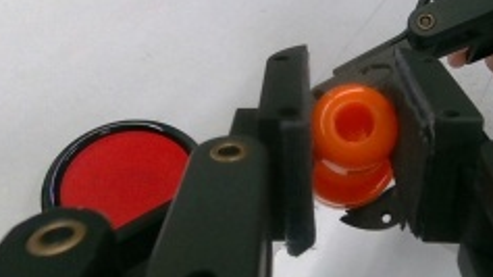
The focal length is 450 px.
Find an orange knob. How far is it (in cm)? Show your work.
Position in the image: (352, 113)
Opposite edges: (354, 84), (354, 207)
Size in the image = 207 − 84 = 123 px
Actual size ≈ 2.8 cm
Distance from the camera = focal length × actual size / size in the image = 450 × 2.8 / 123 = 10.2 cm
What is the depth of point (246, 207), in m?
0.063
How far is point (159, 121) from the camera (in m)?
0.227
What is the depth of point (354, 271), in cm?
20.0
